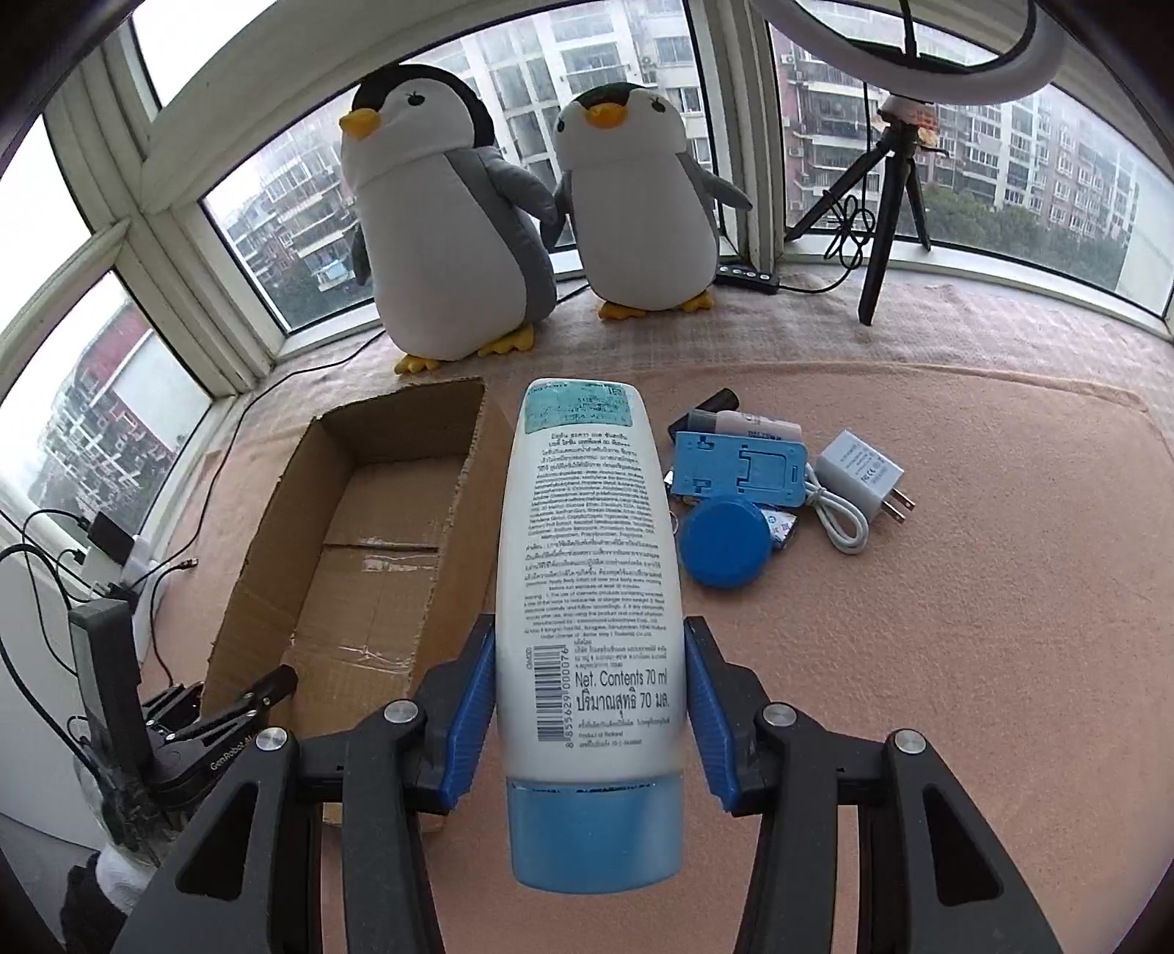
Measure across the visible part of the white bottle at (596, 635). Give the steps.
True size ≈ 4.4 cm
Endpoints: (496, 637), (682, 634)
Size in pixels = √((682 − 496)² + (637 − 634)²) = 186 px
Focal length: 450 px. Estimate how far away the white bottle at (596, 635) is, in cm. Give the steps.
Distance from the camera = focal length × true size / size in pixels = 450 × 4.4 / 186 = 10.6 cm
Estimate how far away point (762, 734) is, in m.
0.073
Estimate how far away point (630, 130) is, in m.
0.244
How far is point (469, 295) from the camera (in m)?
0.349
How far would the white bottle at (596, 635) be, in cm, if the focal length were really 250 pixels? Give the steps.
Distance from the camera = focal length × true size / size in pixels = 250 × 4.4 / 186 = 5.9 cm
